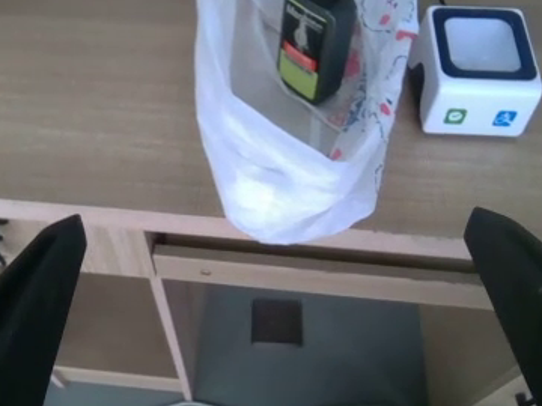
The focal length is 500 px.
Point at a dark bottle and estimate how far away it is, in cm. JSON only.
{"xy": [319, 17], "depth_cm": 40.7}
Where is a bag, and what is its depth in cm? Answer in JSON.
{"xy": [295, 152], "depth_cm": 30.9}
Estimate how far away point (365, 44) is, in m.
0.463
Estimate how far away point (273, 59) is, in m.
0.495
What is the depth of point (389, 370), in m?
1.031
